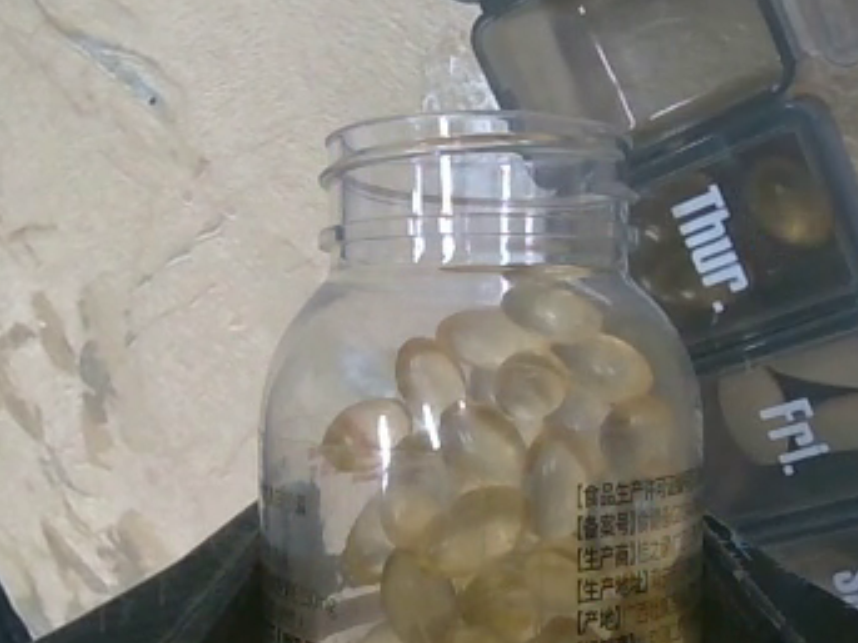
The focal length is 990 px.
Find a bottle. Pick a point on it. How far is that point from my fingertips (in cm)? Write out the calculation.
Where the fingertips would meet: pixel (485, 509), depth ≈ 14.9 cm
Bottle: pixel (484, 436), depth ≈ 9.9 cm
Forward = object depth − fingertip depth = 9.9 − 14.9 = -5.0 cm
Right of the fingertips ≈ 0.0 cm
Down from the fingertips ≈ -1.3 cm
Straight-line distance = √(forward² + right² + down²) = √((-5.0)² + 0.0² + (-1.3)²) = 5.2 cm
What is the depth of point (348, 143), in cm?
10.8
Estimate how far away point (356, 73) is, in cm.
16.8
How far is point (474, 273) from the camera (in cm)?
10.4
